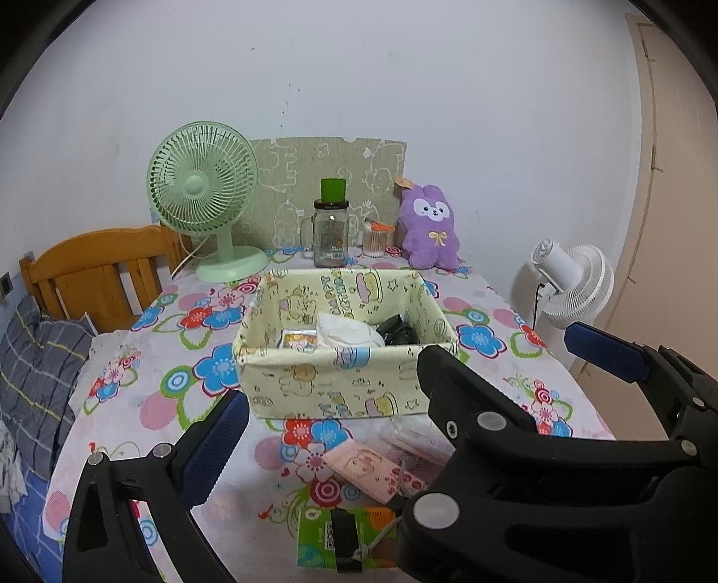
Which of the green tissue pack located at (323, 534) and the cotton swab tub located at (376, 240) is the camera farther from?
the cotton swab tub

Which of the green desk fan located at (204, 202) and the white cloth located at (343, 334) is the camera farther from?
the green desk fan

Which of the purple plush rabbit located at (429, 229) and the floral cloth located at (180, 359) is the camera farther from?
the purple plush rabbit

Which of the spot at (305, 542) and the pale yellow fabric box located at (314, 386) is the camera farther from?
the pale yellow fabric box located at (314, 386)

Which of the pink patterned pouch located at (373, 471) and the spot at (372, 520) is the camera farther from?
the pink patterned pouch located at (373, 471)

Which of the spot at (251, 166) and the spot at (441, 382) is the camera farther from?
the spot at (251, 166)

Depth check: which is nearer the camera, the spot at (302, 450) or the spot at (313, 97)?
the spot at (302, 450)

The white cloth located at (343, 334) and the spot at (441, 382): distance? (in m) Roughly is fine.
0.23 m

